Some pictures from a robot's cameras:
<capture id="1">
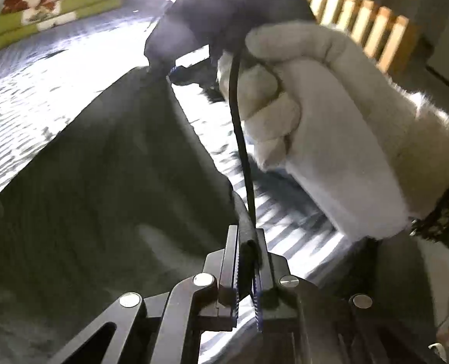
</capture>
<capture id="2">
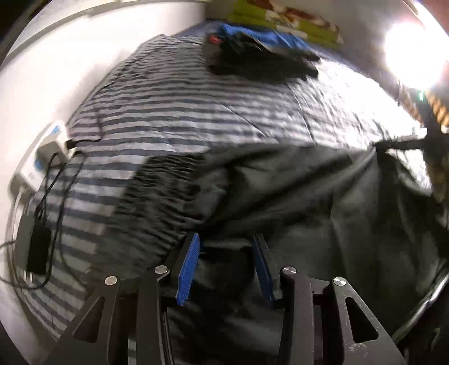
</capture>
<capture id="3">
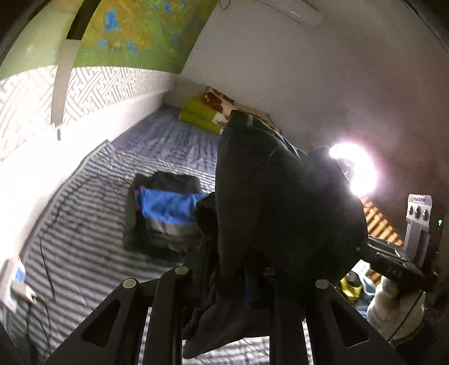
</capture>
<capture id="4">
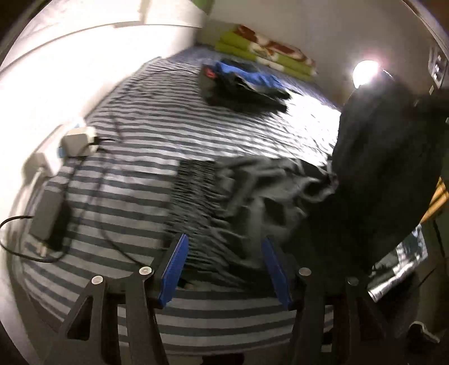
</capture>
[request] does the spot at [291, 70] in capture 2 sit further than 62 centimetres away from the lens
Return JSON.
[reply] {"estimate": false}
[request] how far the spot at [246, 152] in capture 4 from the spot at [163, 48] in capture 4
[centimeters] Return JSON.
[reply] {"estimate_cm": 79.1}
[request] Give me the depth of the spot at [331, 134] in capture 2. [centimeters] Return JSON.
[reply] {"estimate_cm": 23.0}
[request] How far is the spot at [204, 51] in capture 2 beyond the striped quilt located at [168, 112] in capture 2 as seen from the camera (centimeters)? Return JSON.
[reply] {"estimate_cm": 9.7}
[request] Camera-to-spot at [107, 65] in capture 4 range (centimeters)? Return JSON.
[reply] {"estimate_cm": 28.8}
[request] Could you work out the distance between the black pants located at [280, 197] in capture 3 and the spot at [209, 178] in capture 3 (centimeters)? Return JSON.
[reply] {"estimate_cm": 69.7}
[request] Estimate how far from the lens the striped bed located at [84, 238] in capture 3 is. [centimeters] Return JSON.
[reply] {"estimate_cm": 31.8}
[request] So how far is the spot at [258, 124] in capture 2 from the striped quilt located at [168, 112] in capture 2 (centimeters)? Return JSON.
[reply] {"estimate_cm": 13.2}
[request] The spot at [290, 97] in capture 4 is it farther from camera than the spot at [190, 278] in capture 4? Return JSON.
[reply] {"estimate": true}
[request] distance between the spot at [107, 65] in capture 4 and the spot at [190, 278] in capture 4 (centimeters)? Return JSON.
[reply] {"estimate_cm": 52.9}
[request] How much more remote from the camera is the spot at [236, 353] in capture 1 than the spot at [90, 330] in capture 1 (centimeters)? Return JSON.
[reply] {"estimate_cm": 14.2}
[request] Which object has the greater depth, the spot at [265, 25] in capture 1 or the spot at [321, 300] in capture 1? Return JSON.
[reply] {"estimate": "spot at [265, 25] in capture 1"}
